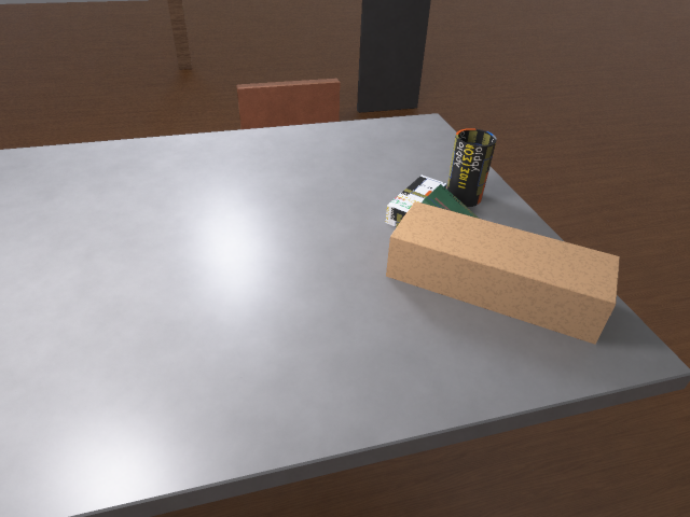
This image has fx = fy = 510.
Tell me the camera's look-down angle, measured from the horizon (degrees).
About 39°
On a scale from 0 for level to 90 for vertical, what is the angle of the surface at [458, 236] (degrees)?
About 0°
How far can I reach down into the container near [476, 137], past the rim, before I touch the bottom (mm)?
About 97 millimetres
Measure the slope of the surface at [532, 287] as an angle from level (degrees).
About 90°
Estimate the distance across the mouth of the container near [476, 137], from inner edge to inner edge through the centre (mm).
About 53 millimetres
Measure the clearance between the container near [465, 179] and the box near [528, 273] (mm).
About 120 millimetres
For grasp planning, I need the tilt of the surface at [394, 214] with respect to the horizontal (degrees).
About 89°
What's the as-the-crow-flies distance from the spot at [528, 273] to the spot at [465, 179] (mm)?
About 240 millimetres
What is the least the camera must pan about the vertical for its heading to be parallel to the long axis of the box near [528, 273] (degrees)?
About 66°
